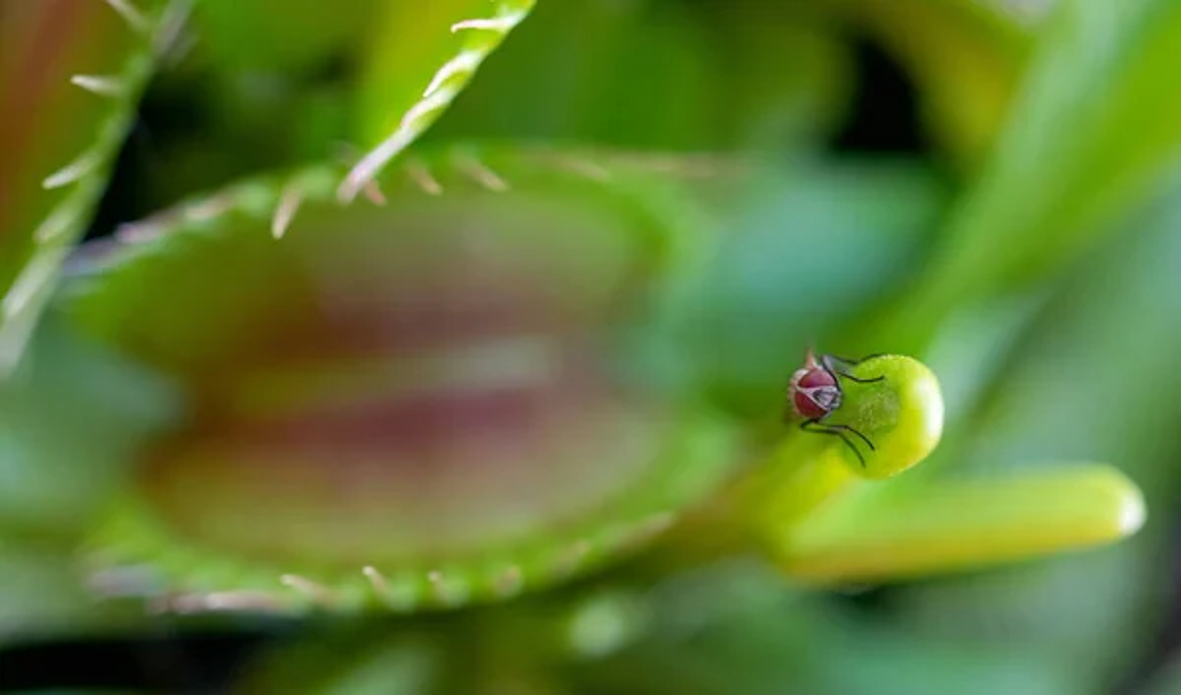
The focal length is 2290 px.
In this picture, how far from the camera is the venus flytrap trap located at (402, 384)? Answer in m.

about 0.103 m

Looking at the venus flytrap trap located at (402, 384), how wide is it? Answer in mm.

about 24 mm

